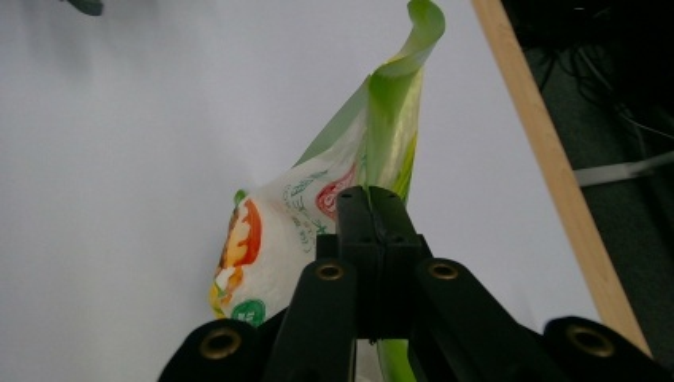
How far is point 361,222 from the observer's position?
0.299ft

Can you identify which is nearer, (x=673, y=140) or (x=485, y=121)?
(x=485, y=121)

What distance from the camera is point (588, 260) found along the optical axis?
0.393 m

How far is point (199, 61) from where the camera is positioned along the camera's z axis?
11.73 inches

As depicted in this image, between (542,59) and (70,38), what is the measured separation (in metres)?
1.700

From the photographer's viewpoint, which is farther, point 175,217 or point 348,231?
point 175,217

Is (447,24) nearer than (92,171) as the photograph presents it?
No

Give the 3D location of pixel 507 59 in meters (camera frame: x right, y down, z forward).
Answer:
(0.215, -0.164, 0.431)

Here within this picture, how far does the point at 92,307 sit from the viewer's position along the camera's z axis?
228mm

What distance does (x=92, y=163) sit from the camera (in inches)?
9.89

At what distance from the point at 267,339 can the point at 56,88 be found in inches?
11.67

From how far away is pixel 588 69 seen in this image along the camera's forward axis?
61.98 inches

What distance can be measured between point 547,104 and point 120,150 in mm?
1602

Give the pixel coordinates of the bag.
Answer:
(278, 231)

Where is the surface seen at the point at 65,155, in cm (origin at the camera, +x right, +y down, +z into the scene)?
(-19.5, -2.6, 24.7)

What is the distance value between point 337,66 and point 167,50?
152 mm

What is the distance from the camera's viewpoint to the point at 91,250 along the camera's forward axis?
0.775 feet

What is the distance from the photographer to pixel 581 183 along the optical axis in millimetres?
1316
